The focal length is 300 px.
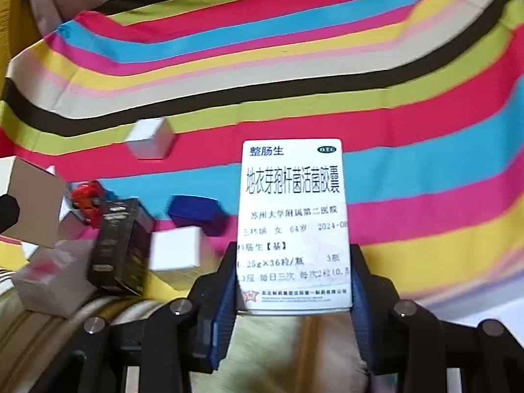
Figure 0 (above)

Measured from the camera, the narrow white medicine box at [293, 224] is 10.6 centimeters away.
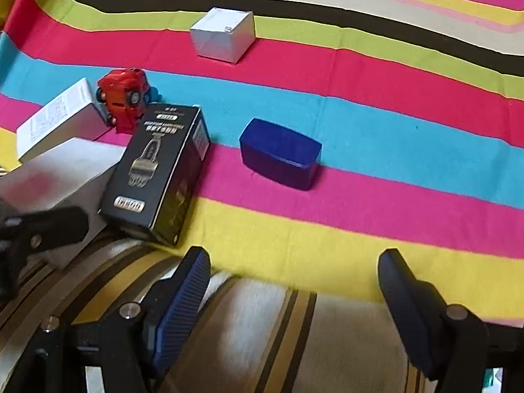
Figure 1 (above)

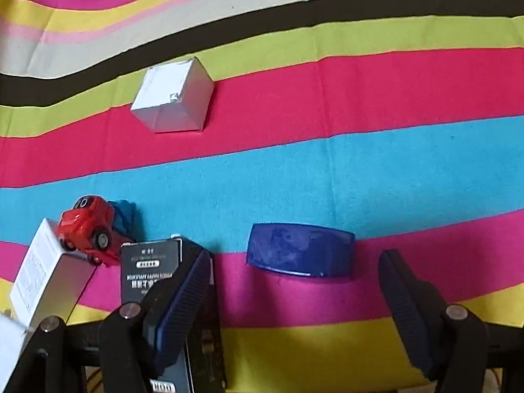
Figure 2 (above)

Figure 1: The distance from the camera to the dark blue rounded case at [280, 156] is 17.7 centimeters.
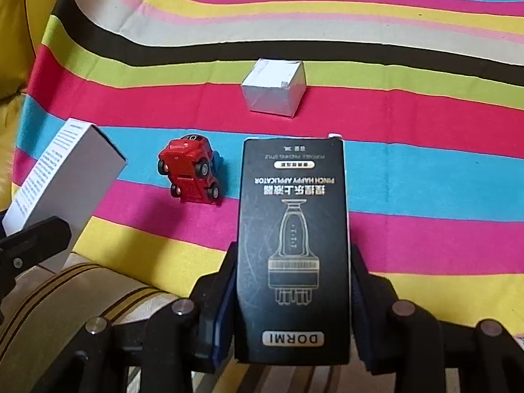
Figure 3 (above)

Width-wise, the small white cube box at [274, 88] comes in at 5.6 centimeters.
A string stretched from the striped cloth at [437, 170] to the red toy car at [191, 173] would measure 18.5 centimeters.
